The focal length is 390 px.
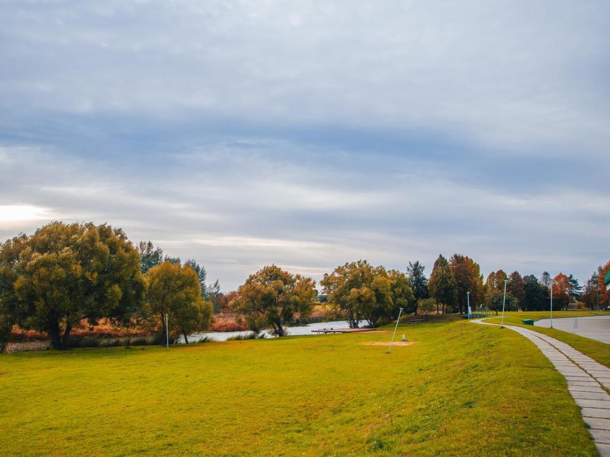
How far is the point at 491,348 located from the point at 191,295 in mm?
38372

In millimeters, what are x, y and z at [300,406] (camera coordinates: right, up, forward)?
(-226, -7847, 17025)

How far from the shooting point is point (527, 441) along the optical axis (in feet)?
28.5

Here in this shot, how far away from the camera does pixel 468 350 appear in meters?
25.3

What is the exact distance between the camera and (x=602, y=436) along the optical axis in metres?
8.55

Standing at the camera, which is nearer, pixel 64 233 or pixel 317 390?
pixel 317 390

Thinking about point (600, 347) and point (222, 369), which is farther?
point (222, 369)

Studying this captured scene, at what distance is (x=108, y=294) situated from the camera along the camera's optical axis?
4194cm

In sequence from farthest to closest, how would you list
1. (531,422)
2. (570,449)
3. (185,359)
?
(185,359) → (531,422) → (570,449)

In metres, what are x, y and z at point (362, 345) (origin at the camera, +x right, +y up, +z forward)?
(5.74, -11.77, 38.95)

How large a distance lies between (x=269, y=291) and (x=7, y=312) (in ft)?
109

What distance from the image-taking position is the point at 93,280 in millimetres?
41284

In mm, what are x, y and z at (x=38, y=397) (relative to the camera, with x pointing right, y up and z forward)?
(-13595, -8650, 19404)

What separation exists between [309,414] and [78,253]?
38.1 metres

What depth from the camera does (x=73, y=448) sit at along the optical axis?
41.9 feet

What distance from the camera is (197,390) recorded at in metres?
20.5

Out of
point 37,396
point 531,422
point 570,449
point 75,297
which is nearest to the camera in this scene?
point 570,449

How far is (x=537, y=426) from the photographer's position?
9.33m

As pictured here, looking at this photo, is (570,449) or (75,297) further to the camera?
(75,297)

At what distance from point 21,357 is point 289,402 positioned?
3018 centimetres

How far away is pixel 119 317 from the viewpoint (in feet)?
153

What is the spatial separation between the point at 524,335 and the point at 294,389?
17397 mm

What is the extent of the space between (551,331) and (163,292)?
140 ft
